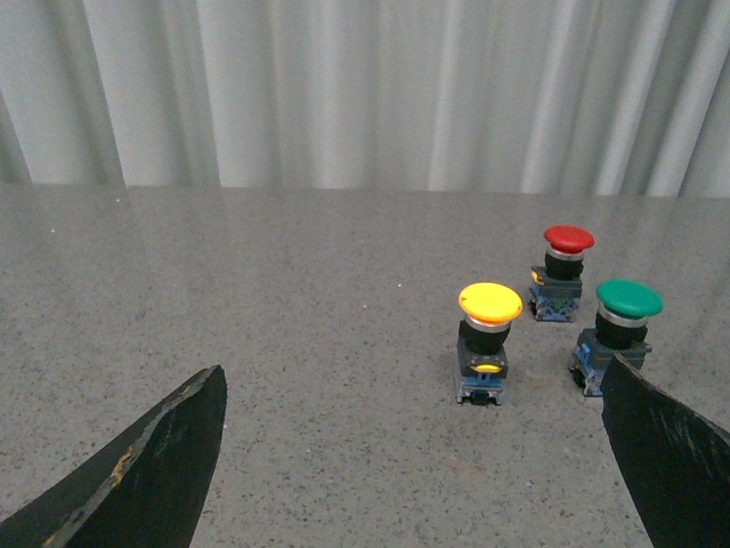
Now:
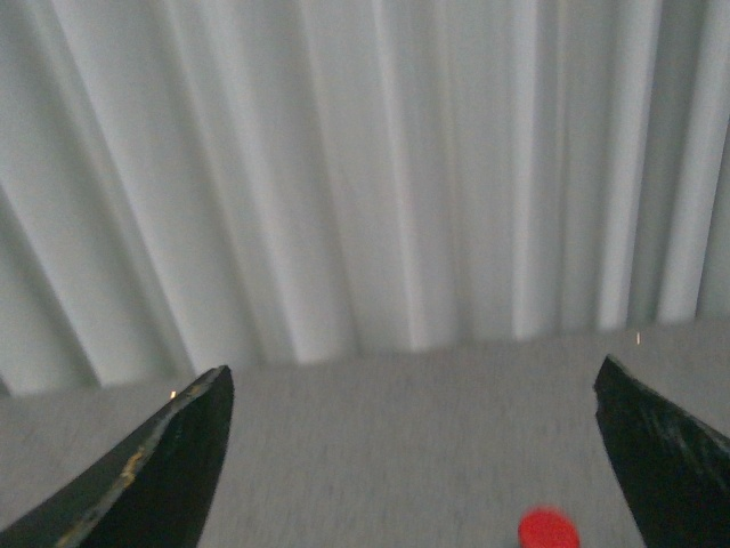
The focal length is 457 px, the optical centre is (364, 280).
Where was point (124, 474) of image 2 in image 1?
on the gripper
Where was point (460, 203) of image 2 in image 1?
[498, 47]
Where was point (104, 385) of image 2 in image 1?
[129, 186]
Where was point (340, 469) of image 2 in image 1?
[366, 246]
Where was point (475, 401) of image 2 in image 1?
[486, 221]
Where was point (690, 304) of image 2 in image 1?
[677, 181]
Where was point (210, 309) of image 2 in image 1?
[245, 118]
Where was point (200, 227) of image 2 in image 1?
[251, 28]
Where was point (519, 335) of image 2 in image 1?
[525, 189]
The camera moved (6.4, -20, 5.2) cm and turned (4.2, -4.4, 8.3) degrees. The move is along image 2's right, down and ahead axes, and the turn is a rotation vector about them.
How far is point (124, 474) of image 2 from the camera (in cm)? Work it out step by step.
Same point in image 1: it moves with the camera, so can't triangulate
Depth ≈ 6.6 cm
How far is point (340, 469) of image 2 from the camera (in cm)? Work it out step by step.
Same point in image 1: (366, 246)
Lens distortion: small
Without the rotation = (366, 246) rotated by (-4.2, 4.4, -8.3) degrees = (398, 277)
Disparity in y = 277 - 469 = -192 px
Pixels from centre = 277 - 280 = -3 px
Depth = (focal length * move down - pixels from centre * move ahead) / disparity = (457 * (-20) - (-3) * 5.2) / (-192) = (-9140 - (-15.6)) / (-192) = -9124.4 / (-192) = 47.5 cm
